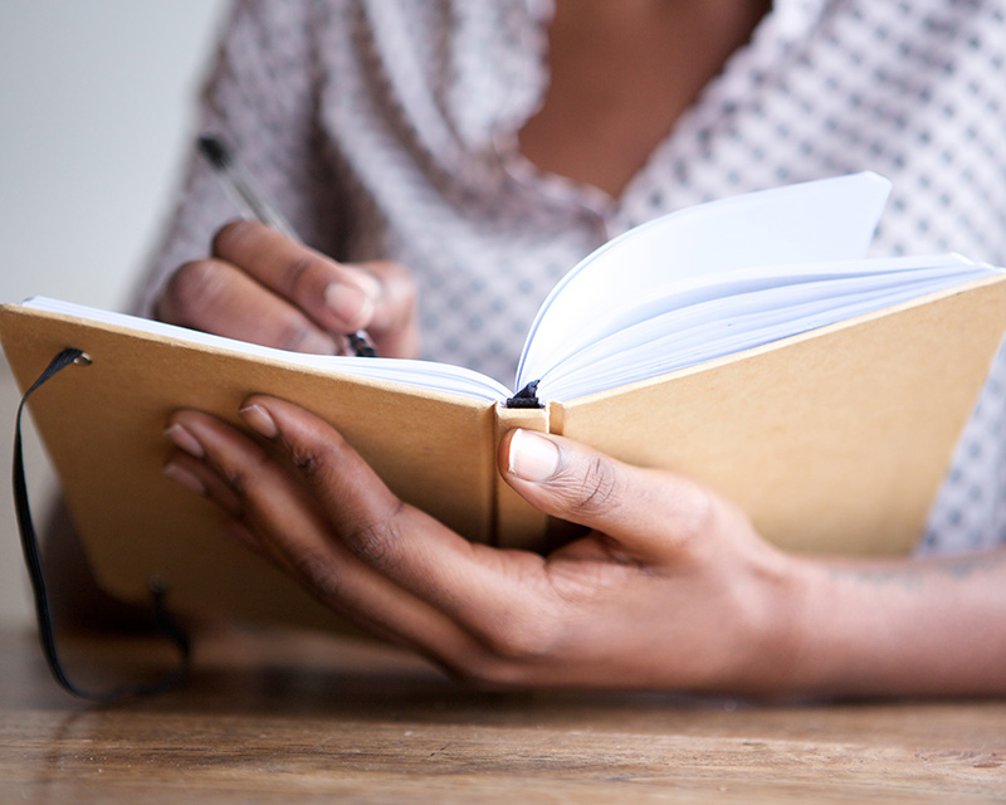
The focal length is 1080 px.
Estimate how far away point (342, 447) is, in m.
0.27
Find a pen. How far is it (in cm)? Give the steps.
Location: (262, 213)
Endpoints: (204, 135), (372, 356)
Size in the image = √((372 − 204)² + (356 − 135)²) = 278 px
True size ≈ 9.7 cm
Distance = focal length × true size / size in the image = 1080 × 9.7 / 278 = 37.7 cm
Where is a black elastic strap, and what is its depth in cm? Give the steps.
Location: (39, 576)
Endpoints: (22, 398), (127, 694)
Size in the image = √((127 − 22)² + (694 − 398)²) = 314 px
True size ≈ 8.2 cm
Distance = focal length × true size / size in the image = 1080 × 8.2 / 314 = 28.2 cm
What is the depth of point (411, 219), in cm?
49.8
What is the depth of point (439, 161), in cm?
50.6
